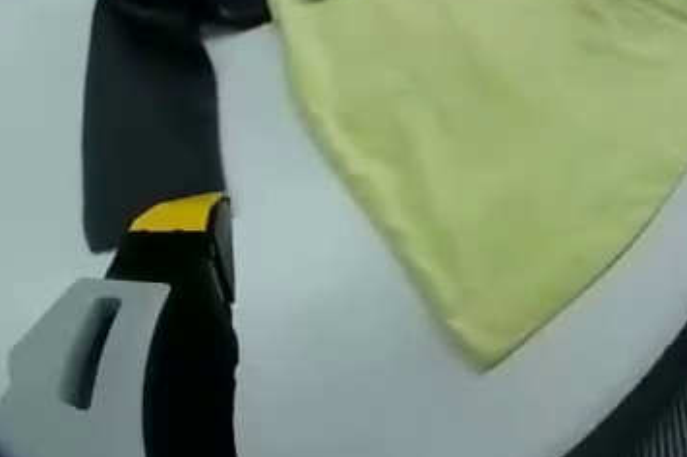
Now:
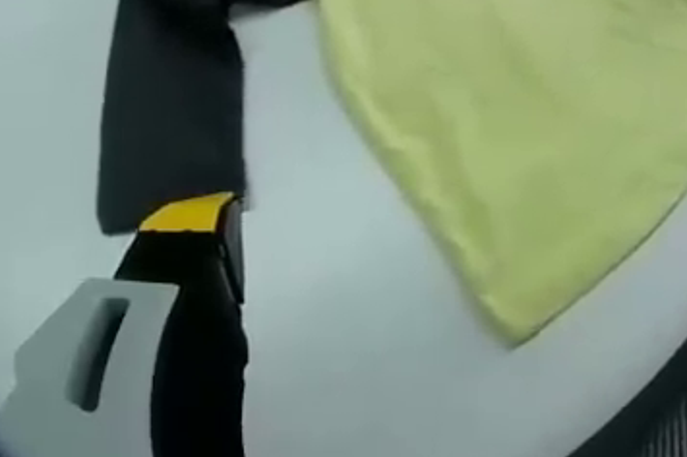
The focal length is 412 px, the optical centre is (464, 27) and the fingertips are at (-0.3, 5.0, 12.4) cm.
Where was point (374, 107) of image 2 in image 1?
[338, 130]
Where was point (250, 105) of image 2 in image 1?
[225, 121]
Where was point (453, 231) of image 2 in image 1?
[420, 256]
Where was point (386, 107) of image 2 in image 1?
[350, 129]
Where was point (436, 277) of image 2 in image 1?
[404, 302]
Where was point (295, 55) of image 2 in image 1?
[261, 75]
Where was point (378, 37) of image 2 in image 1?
[342, 58]
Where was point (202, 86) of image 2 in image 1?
[177, 101]
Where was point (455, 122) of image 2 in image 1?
[420, 143]
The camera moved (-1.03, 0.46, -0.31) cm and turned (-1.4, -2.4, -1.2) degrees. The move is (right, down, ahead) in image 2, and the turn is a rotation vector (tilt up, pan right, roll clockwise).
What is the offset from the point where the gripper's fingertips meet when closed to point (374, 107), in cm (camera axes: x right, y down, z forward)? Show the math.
Same point in image 1: (338, 130)
Lens distortion: too large to triangulate
Estimated depth ≈ 20.9 cm
Right of the camera ≈ -4.7 cm
Down from the camera ≈ 4.2 cm
From the fingertips = (right, down, depth) - fingertips = (-4.7, 4.2, 20.9) - (-0.3, 5.0, 12.4) = (-4.4, -0.8, 8.5) cm
Would closing now pinch that exact spot? no
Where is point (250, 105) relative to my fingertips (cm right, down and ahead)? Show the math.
Same point in image 1: (225, 121)
Lens distortion: too large to triangulate
Estimated depth ≈ 19.6 cm
Right of the camera ≈ -11.5 cm
Down from the camera ≈ 4.2 cm
From the fingertips = (right, down, depth) - fingertips = (-11.5, 4.2, 19.6) - (-0.3, 5.0, 12.4) = (-11.2, -0.8, 7.2) cm
Would closing now pinch that exact spot? no
